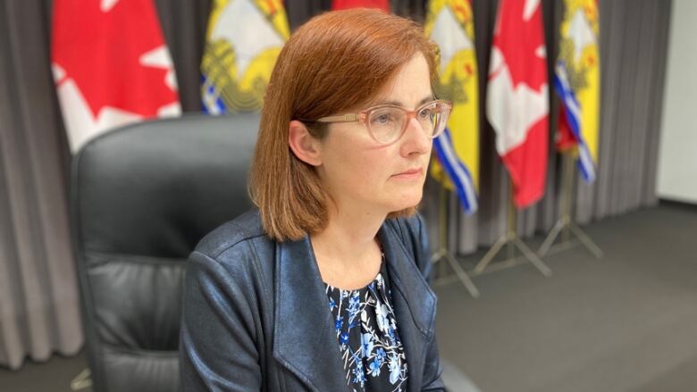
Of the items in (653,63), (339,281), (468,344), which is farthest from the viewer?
(653,63)

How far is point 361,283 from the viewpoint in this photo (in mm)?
1047

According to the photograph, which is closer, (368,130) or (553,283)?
(368,130)

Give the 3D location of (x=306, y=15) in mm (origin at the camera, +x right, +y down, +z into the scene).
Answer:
(-217, -922, 2814)

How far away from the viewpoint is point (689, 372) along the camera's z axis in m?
2.35

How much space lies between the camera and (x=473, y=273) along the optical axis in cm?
347

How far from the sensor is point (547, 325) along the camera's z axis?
2805 millimetres

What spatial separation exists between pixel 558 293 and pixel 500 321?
535 mm

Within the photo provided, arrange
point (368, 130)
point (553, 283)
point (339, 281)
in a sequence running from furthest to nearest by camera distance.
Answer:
point (553, 283) → point (339, 281) → point (368, 130)

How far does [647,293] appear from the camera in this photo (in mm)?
3141

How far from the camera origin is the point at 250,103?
2340 mm

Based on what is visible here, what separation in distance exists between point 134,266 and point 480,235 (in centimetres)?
308

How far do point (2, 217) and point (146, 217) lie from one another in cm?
156

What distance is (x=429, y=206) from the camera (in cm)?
344

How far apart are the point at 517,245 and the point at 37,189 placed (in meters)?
2.95

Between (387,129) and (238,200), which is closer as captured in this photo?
(387,129)

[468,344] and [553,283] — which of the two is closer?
[468,344]

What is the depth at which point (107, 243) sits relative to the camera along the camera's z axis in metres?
1.04

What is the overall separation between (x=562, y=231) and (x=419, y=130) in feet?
12.0

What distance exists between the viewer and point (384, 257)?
1.10 metres

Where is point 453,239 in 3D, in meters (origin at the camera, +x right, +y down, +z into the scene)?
(0.70, 0.29, 3.67)

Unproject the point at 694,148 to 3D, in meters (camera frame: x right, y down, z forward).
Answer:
(2.96, -0.40, 4.71)

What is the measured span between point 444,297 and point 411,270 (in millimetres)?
2125
